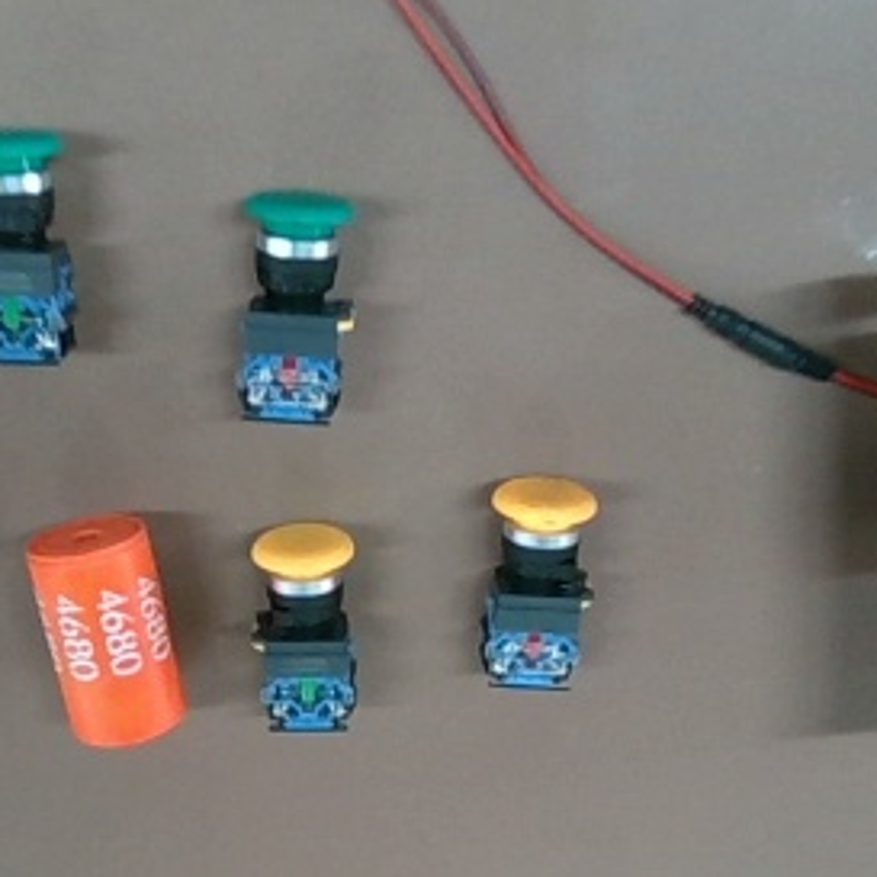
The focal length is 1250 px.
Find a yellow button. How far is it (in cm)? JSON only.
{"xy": [544, 505], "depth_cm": 46.0}
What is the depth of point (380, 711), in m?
0.522
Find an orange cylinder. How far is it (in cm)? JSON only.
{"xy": [94, 573], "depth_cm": 45.8}
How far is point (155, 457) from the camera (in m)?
0.486
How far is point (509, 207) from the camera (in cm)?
44.6
